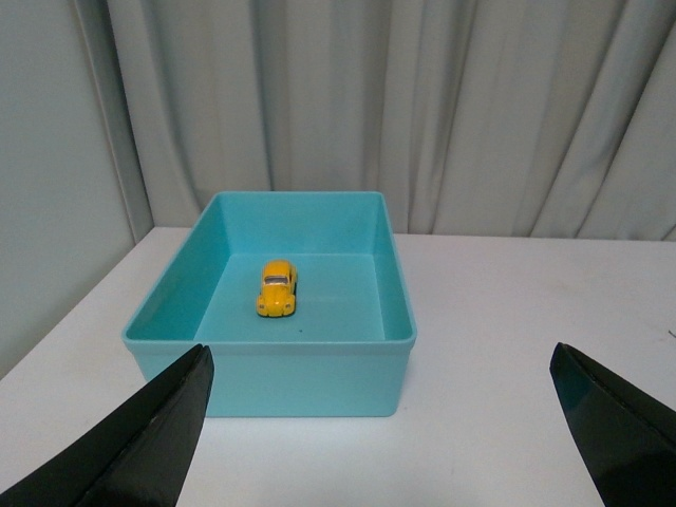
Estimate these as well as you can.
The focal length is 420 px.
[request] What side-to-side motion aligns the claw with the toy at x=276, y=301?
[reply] left: 8.1 cm
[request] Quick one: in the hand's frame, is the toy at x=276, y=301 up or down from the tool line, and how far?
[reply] down: 22.2 cm
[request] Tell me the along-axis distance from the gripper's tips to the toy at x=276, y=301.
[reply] 32.9 cm
